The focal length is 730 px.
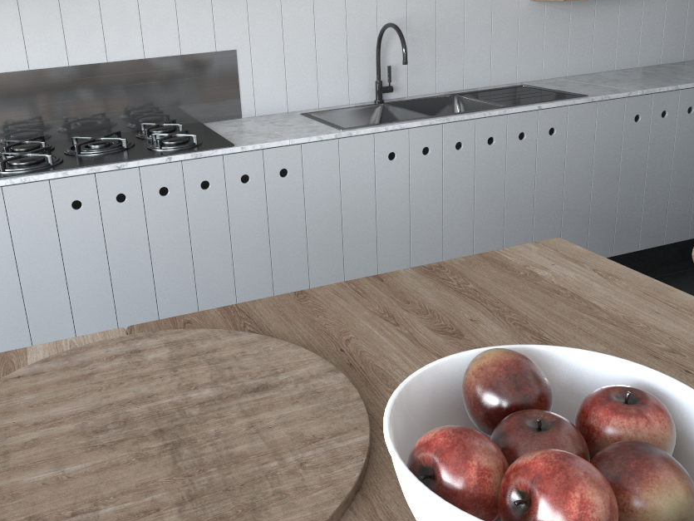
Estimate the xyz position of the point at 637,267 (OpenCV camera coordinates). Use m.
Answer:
(1.40, 0.03, 3.68)

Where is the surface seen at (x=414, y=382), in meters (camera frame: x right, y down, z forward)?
(0.07, 0.13, 0.79)

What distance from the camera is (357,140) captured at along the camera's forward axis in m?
2.84

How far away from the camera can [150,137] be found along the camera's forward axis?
284cm

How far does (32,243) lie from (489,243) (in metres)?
1.88

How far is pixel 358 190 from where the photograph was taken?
2913 millimetres

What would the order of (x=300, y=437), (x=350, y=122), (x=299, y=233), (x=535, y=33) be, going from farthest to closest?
(x=535, y=33)
(x=350, y=122)
(x=299, y=233)
(x=300, y=437)

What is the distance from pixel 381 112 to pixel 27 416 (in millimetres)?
2574

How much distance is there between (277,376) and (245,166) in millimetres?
1709

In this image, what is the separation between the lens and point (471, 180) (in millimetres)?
3117

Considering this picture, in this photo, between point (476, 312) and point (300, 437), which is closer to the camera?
point (300, 437)

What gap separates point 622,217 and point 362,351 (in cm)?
268

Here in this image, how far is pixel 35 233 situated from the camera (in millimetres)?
2448

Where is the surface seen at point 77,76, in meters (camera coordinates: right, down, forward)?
(-1.09, -0.74, 2.86)

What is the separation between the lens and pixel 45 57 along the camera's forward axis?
2.79 metres

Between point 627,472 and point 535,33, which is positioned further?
point 535,33

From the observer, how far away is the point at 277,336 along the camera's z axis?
1.24m

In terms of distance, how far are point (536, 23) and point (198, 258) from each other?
211 cm

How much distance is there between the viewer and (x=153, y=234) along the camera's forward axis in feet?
8.60

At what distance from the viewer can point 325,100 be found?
3.34 metres

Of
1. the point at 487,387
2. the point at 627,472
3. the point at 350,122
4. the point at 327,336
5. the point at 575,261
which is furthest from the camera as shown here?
the point at 350,122

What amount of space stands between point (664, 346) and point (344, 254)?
188 cm

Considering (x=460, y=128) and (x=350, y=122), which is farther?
(x=350, y=122)
